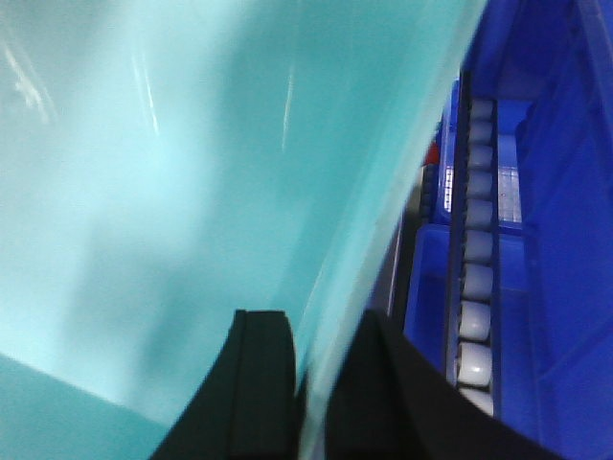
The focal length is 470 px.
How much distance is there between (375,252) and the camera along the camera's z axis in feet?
0.37

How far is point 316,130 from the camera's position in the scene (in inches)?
7.63

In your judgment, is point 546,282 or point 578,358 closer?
point 578,358

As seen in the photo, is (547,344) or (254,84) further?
(547,344)

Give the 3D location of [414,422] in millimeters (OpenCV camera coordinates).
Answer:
(16, 31, 71)

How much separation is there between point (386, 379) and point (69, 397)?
0.17 m

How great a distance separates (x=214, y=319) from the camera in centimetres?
20.3

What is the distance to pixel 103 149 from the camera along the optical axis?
0.654ft

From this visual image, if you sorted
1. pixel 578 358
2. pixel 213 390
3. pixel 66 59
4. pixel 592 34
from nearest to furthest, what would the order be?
pixel 213 390
pixel 66 59
pixel 578 358
pixel 592 34

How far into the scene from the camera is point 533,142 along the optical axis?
0.43 metres

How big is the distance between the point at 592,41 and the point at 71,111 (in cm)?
33.3

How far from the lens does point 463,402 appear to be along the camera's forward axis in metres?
0.08

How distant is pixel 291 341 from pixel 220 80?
128mm

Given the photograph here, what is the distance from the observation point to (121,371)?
0.686 ft

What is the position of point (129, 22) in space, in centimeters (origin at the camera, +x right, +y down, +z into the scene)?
(-7.0, -7.7, 19.2)

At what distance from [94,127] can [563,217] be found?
31.7cm

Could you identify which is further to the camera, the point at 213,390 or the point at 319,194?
the point at 319,194

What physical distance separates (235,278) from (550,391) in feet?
0.81

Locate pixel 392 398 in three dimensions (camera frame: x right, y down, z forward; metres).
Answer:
(0.015, 0.032, 0.083)

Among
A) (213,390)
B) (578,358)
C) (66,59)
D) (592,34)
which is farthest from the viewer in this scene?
(592,34)

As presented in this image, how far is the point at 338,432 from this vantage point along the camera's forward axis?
77 mm

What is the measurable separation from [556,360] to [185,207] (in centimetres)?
26.9

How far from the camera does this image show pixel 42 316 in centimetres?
20.9
